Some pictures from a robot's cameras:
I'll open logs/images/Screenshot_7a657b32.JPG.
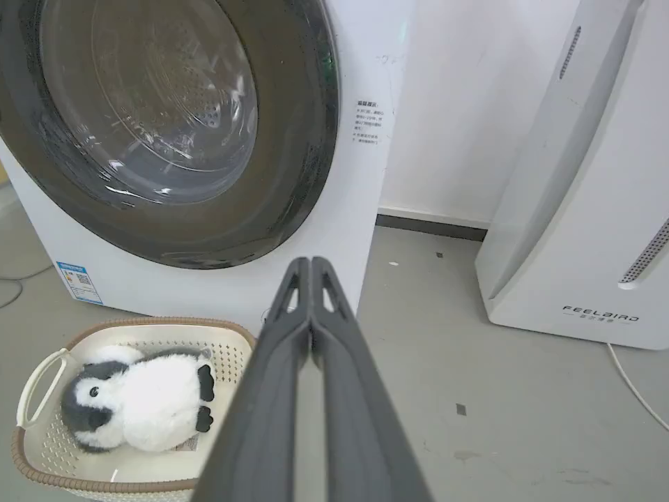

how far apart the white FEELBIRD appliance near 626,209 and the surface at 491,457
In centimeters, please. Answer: About 44.9 centimetres
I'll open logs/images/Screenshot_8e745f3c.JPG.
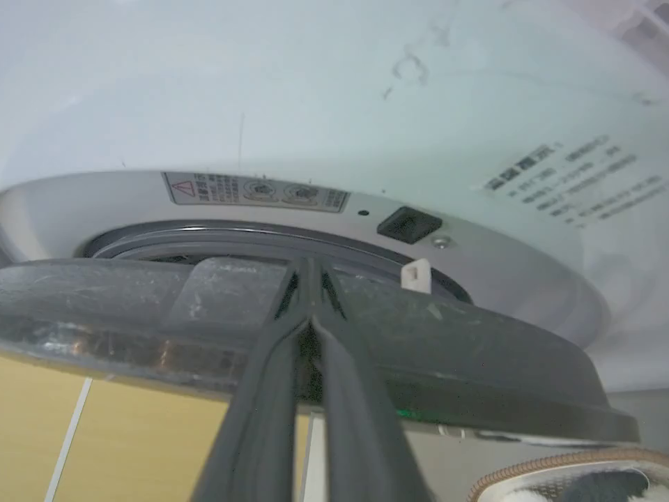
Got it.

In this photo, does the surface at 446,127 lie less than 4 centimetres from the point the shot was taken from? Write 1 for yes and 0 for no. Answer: 0
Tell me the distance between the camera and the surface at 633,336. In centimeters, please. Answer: About 23.2 centimetres
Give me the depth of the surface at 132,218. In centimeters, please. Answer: About 17.4 centimetres
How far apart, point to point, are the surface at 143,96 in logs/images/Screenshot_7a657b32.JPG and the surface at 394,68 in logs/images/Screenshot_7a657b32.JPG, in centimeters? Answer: About 33.9 centimetres
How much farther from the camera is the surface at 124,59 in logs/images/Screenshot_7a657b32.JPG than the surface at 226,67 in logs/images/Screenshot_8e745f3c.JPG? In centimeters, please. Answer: 34.4 centimetres
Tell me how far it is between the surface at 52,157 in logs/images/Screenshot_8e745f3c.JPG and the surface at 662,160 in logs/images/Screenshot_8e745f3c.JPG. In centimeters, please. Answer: About 17.9 centimetres
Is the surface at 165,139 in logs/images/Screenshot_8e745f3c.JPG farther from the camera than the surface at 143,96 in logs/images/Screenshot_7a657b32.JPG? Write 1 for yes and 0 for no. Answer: 0
